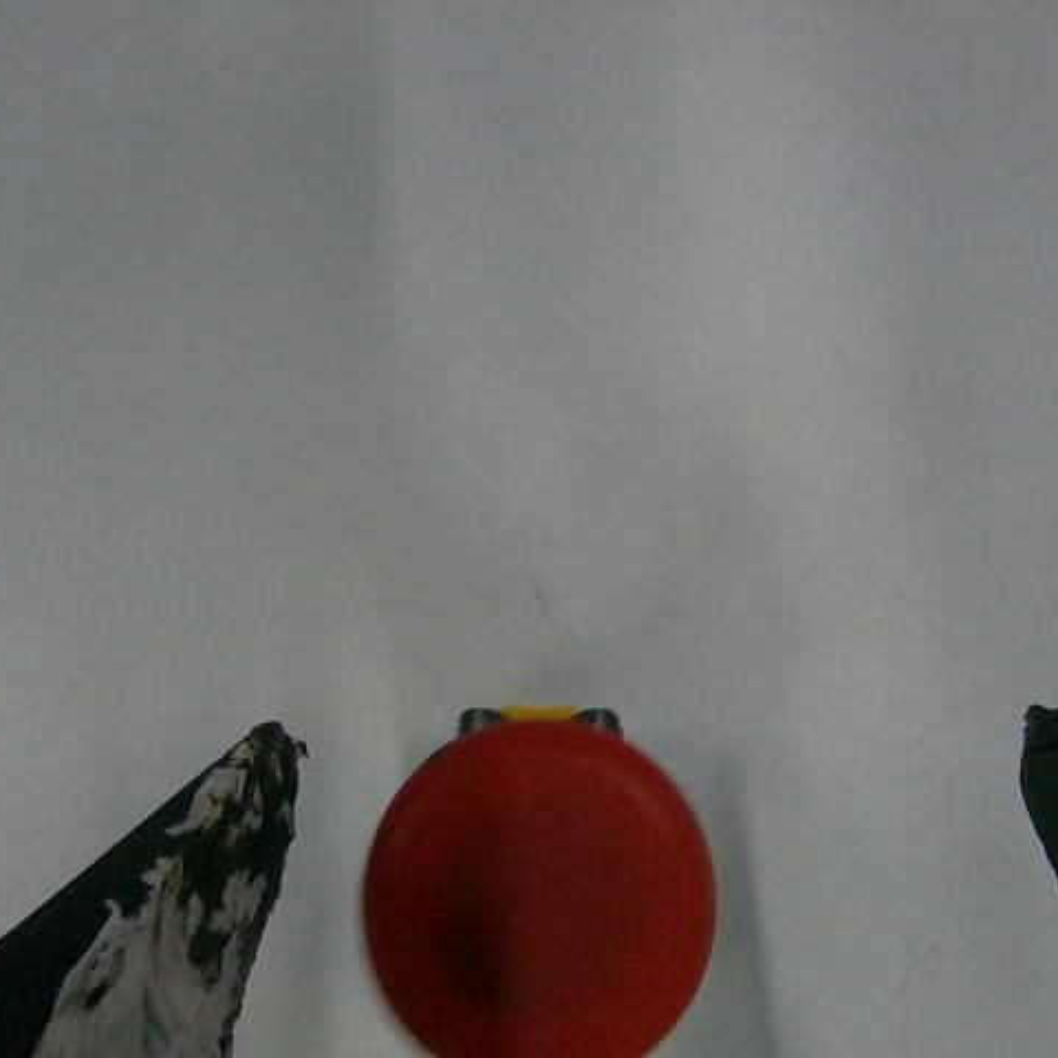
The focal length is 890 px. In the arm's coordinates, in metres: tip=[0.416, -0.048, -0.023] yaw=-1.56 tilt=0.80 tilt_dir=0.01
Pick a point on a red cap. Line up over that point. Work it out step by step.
Red cap: at (538, 889)
Going straight down, the gripper lands at: (667, 749)
Gap right in the image ≈ -0.015 m
Gap up in the image ≈ -0.015 m
Image right, in the arm's axes = (cos(yaw), sin(yaw)) = (cos(-1.56), sin(-1.56)) = (0.011, -1.000)
Image up, in the arm's axes = (-sin(yaw), cos(yaw)) = (1.000, 0.011)
Move = gap right · image right + gap up · image up = -0.015 · (0.011, -1.000) + (-0.015) · (1.000, 0.011) = (-0.015, 0.015) m
New position = tip + move = (0.416, -0.048) + (-0.015, 0.015) = (0.401, -0.033) m
Length of the move = √((-0.015)² + 0.015²) = 0.021 m
Lined up to begin with (within 0.02 m)? 0.021 ≥ 0.02, so no
